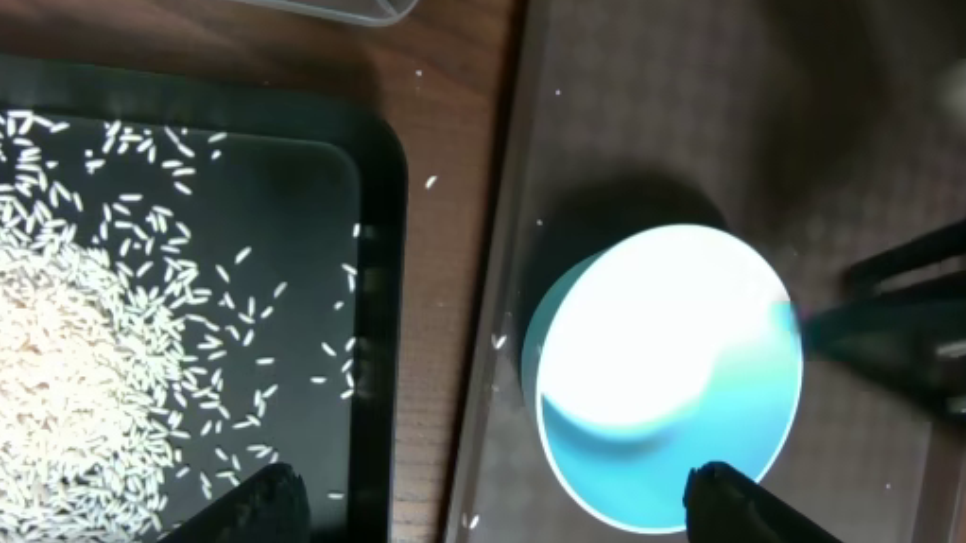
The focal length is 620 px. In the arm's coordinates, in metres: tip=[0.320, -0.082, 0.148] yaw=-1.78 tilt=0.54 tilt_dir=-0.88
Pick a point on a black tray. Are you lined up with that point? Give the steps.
Black tray: at (371, 316)
Where the gripper would land: (352, 347)
Error right in the picture ≈ 0.007 m
Error up in the picture ≈ 0.013 m
Picture right, in the arm's axes = (cos(yaw), sin(yaw)) = (cos(-1.78), sin(-1.78)) = (-0.208, -0.978)
Picture up, in the arm's axes = (-sin(yaw), cos(yaw)) = (0.978, -0.208)
Move = error right × picture right + error up × picture up = 0.007 × (-0.208, -0.978) + 0.013 × (0.978, -0.208) = (0.011, -0.010) m
Target = tip + move = (0.320, -0.082) + (0.011, -0.010) = (0.331, -0.092) m
Distance to move = √(0.011² + (-0.010)²) = 0.015 m
Lined up (within 0.02 m)? 0.015 < 0.02, so yes
